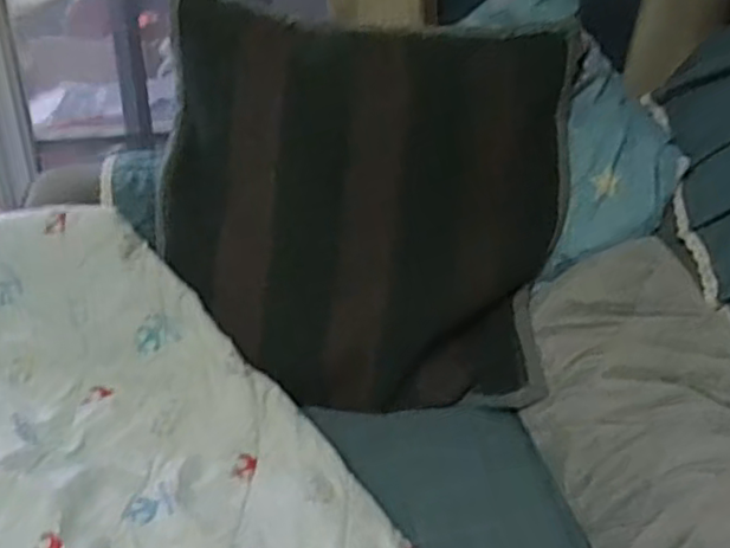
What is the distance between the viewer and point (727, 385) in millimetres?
705

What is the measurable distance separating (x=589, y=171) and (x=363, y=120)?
26.2cm

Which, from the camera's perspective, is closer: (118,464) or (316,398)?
(118,464)

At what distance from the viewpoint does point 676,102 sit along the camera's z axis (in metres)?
0.847

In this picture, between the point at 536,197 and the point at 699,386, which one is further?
the point at 536,197

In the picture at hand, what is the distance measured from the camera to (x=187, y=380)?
754mm

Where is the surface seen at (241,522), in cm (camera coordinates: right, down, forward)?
(-10.5, 21.2, 66.8)

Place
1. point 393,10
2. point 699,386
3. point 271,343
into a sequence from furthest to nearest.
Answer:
1. point 393,10
2. point 271,343
3. point 699,386

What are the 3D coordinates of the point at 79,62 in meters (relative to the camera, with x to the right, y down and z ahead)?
(-0.767, -0.570, 2.099)

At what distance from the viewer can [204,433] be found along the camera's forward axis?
2.399ft

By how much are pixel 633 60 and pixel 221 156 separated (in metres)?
0.583

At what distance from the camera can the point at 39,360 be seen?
0.797m

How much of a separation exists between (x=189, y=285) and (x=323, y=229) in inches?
5.75

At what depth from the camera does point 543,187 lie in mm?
850

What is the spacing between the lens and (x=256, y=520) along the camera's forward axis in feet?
2.194

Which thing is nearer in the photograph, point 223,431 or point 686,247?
point 223,431

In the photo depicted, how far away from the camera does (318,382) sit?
0.793 m

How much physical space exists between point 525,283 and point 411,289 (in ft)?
0.438

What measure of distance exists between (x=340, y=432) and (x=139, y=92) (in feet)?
2.186

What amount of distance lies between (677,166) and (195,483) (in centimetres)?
58.1

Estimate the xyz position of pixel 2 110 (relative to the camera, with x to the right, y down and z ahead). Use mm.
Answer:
(-525, -237, 1132)

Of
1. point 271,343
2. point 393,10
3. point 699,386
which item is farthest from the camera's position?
point 393,10

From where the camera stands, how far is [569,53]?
84.9 centimetres
